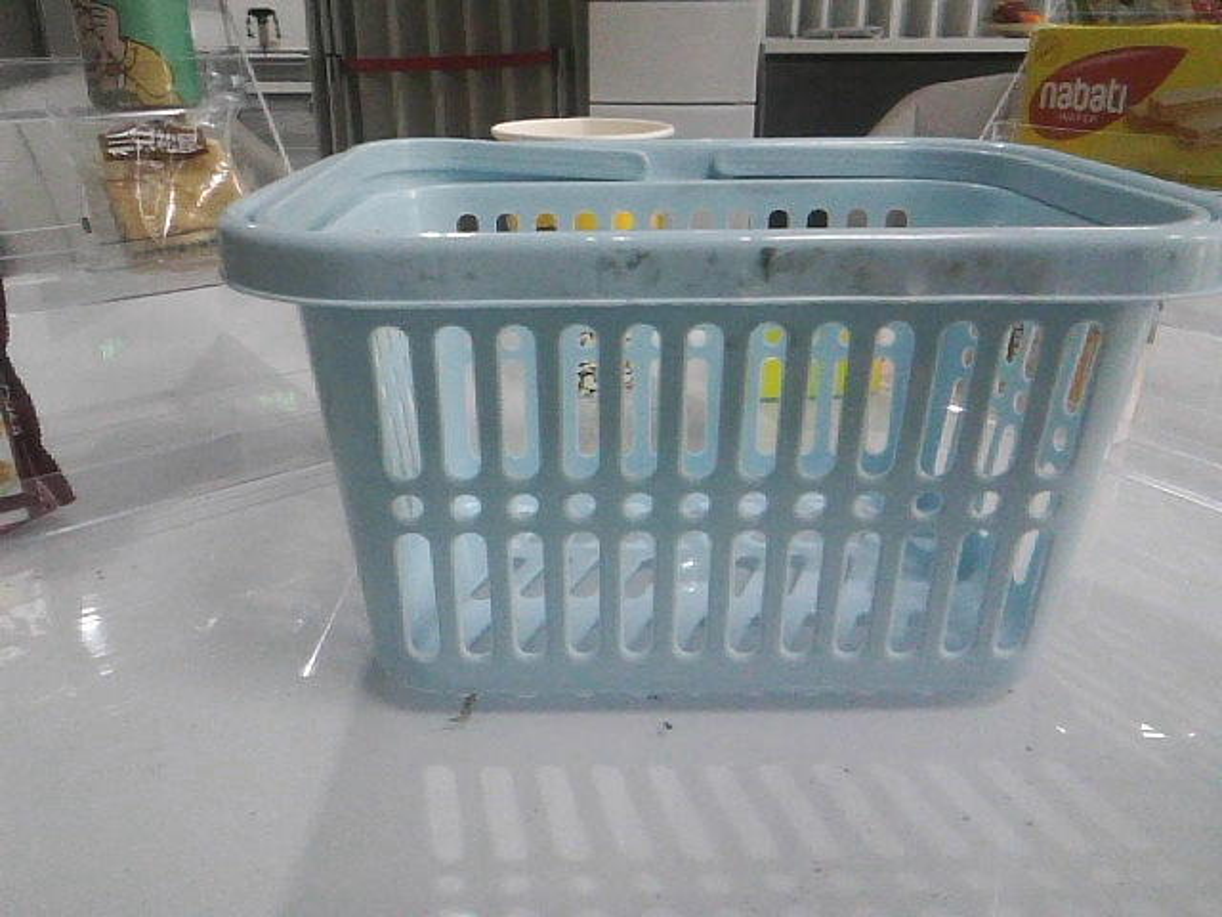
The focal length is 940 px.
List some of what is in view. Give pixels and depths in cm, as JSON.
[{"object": "grey sofa chair", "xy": [967, 106], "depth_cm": 162.6}, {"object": "clear acrylic display shelf", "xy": [1154, 121], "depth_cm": 58.3}, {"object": "yellow nabati wafer box", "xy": [1142, 92], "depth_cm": 58.6}, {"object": "orange corn snack box", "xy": [1081, 379], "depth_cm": 29.4}, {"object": "green yellow cartoon can", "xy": [132, 54], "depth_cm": 57.1}]
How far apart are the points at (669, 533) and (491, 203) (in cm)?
22.1
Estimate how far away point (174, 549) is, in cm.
46.6
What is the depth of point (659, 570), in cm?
32.2
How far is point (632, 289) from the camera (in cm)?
25.7
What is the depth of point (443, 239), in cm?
25.2
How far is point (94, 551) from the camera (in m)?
0.46
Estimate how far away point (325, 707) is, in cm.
35.7
